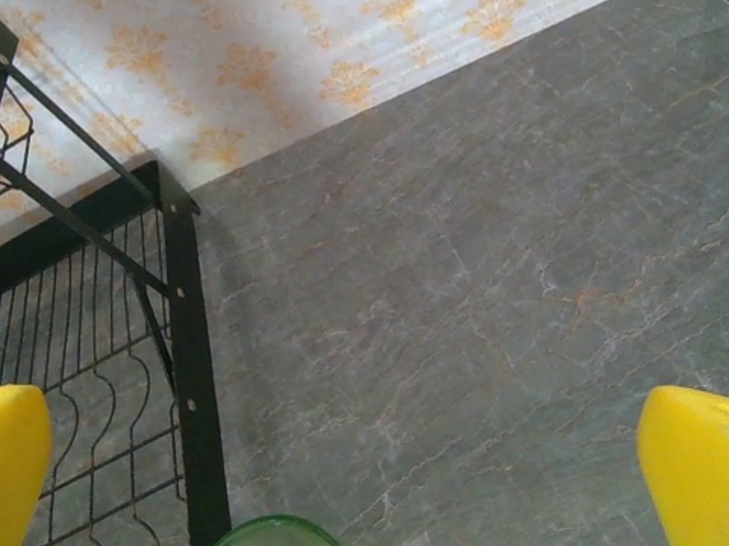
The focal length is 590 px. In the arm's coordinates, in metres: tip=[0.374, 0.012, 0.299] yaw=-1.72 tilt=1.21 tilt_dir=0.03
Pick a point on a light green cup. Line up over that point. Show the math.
Light green cup: pixel (270, 537)
Where the gripper would land: below the image
Gap right in the image: about -0.101 m
Gap up in the image: about 0.016 m
Image right, in the arm's axes = (cos(yaw), sin(yaw)) = (cos(-1.72), sin(-1.72)) = (-0.149, -0.989)
Image up, in the arm's axes = (-sin(yaw), cos(yaw)) = (0.989, -0.149)
Move = gap right * image right + gap up * image up = -0.101 * (-0.149, -0.989) + 0.016 * (0.989, -0.149) = (0.031, 0.098) m
Goal = tip + move = (0.374, 0.012) + (0.031, 0.098) = (0.405, 0.110) m
Distance to move = sqrt(0.031^2 + 0.098^2) = 0.103 m
Already lined up (within 0.02 m)? 0.103 >= 0.02, so no
